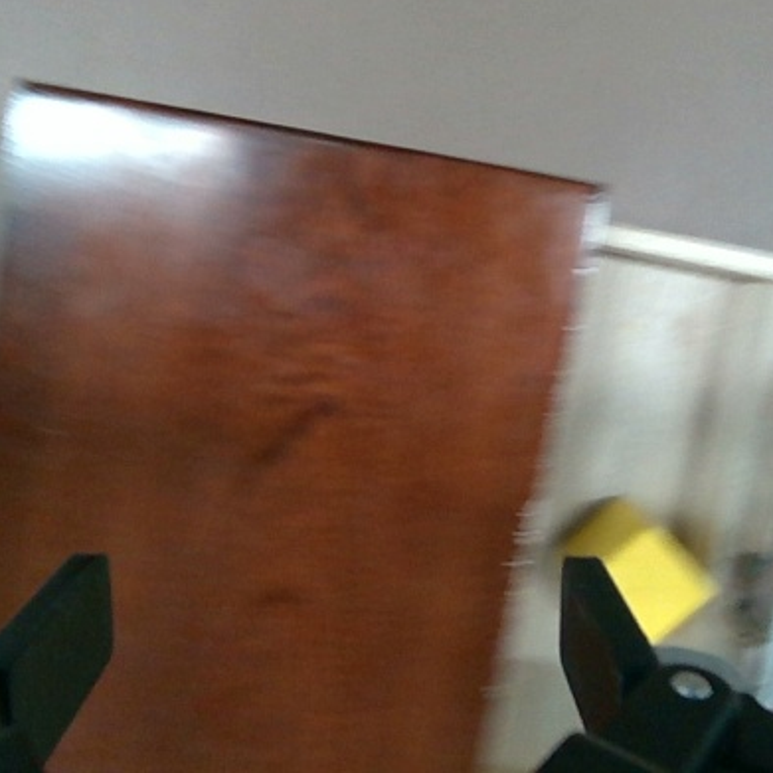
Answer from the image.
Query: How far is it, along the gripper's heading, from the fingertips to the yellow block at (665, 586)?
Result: ~21.0 centimeters
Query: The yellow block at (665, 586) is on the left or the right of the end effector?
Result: right
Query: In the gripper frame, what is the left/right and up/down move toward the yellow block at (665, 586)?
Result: 15.1 centimeters to the right, 9.6 centimeters down
